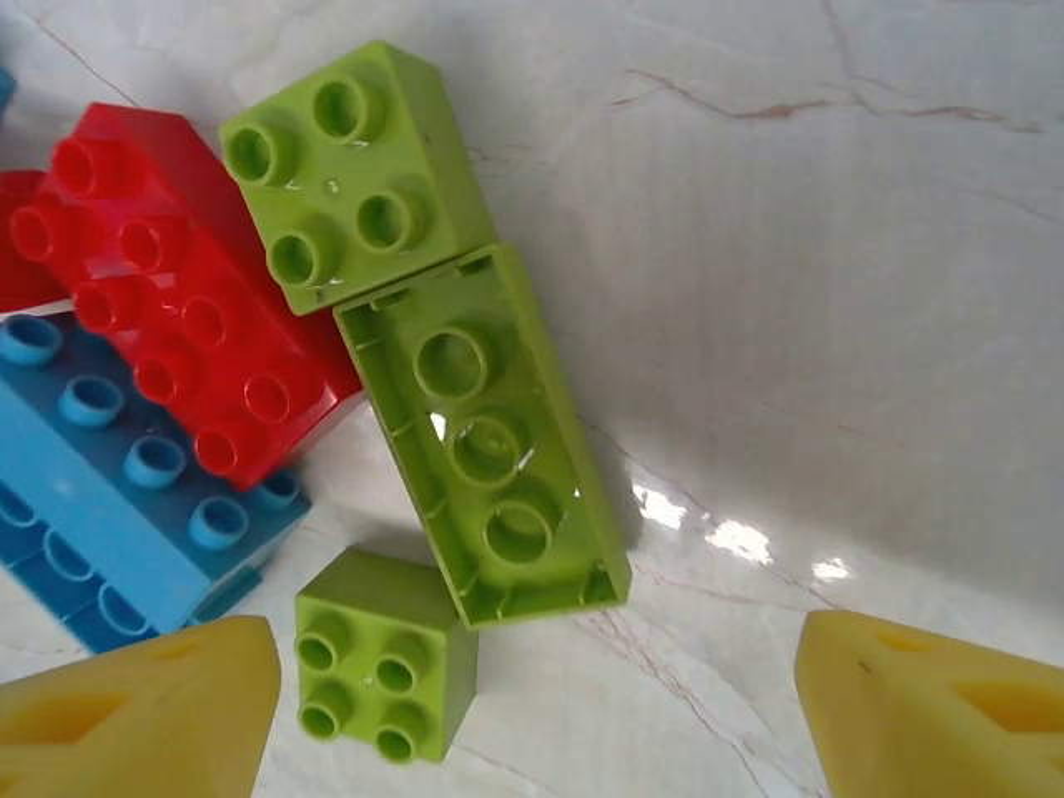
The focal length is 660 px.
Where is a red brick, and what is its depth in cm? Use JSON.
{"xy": [185, 283], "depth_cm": 11.0}
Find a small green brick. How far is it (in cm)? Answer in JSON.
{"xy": [384, 674], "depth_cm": 12.0}
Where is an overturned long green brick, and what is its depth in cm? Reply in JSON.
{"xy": [484, 439], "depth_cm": 11.4}
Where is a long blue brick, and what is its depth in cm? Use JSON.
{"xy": [117, 501], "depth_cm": 11.2}
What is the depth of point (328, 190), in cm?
9.9
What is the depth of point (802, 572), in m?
0.12
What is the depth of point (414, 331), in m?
0.11
